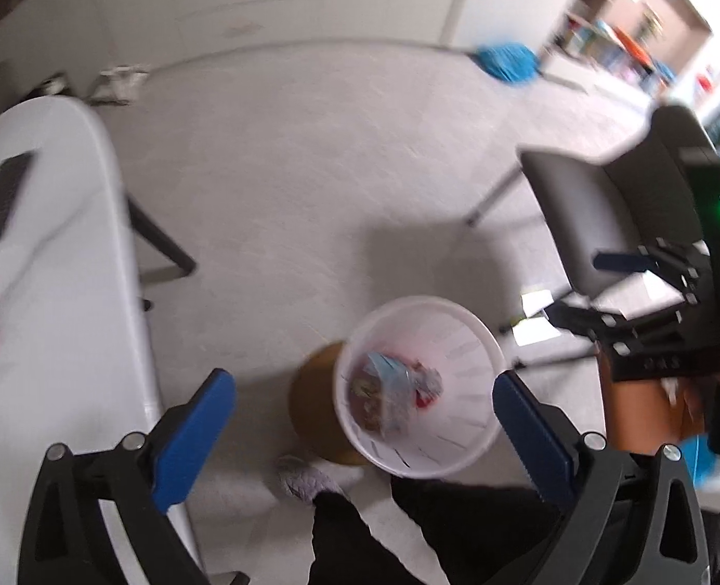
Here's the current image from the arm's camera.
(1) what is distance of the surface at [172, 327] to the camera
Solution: 88.6 centimeters.
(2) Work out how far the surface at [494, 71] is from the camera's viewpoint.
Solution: 151.1 centimeters.
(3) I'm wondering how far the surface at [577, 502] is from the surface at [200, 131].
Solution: 151.7 centimeters.
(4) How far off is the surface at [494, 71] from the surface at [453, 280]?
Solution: 150.1 centimeters.
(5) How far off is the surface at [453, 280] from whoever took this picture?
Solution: 104.0 centimeters.
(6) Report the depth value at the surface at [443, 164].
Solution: 120.6 centimeters.
